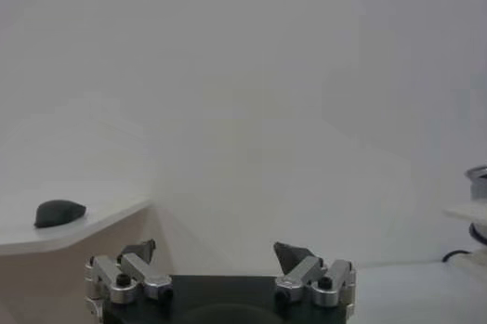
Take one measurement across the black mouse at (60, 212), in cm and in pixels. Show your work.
True span ≈ 8.3 cm
Endpoints: (36, 216), (85, 208)
Apparent span = sqrt((85 - 36)^2 + (216 - 208)^2) = 50 px
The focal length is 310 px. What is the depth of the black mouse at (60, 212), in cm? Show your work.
Distance = focal length * true span / apparent span = 310 * 8.3 / 50 = 51.5 cm
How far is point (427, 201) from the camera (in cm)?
63.6
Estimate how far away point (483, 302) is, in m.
0.478
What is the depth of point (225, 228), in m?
0.706
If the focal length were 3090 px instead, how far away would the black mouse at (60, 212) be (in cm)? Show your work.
Distance = focal length * true span / apparent span = 3090 * 8.3 / 50 = 512.9 cm
